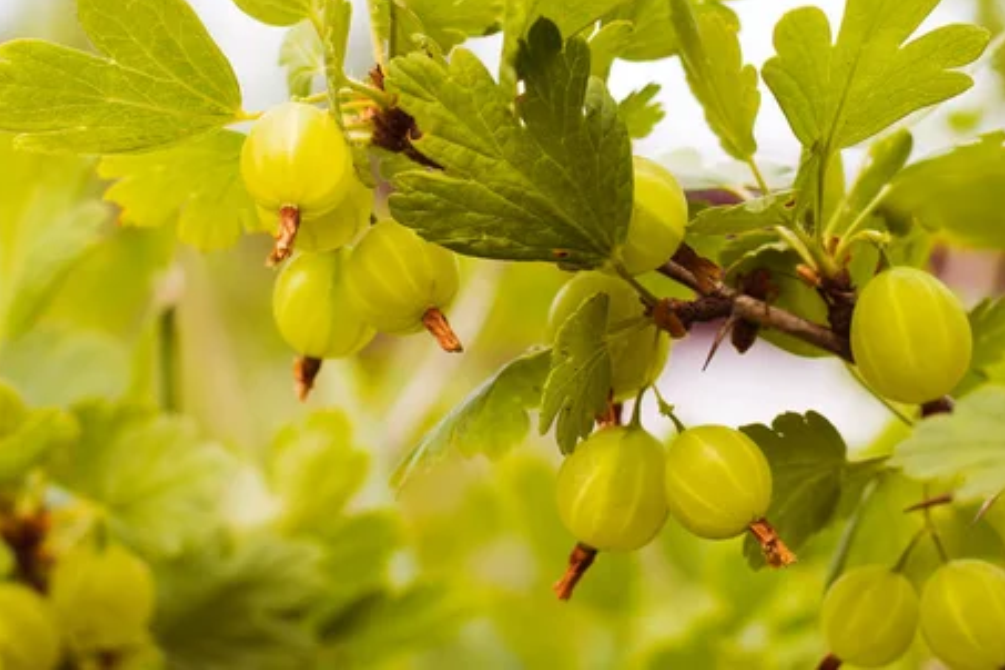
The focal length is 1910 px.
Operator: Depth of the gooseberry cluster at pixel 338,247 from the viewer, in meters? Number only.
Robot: 0.299
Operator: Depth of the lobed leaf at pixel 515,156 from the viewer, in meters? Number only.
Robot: 0.266
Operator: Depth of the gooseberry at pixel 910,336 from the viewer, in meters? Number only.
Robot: 0.265
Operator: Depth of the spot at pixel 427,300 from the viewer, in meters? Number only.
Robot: 0.286
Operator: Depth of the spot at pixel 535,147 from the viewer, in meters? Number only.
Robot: 0.266
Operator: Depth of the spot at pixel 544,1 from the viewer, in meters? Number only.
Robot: 0.278
